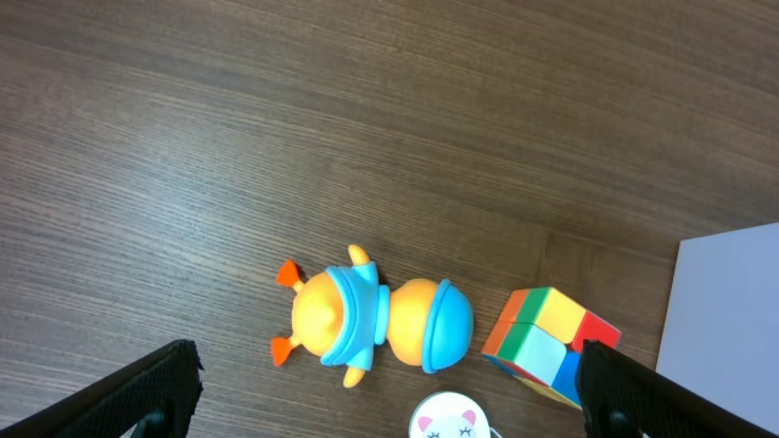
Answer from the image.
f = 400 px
How far in front of the end effector tip, along its axis, is the toy at pixel <349, 315>?
~0.095 metres
hmm, the toy at pixel <349, 315>... left of my hand or right?
left
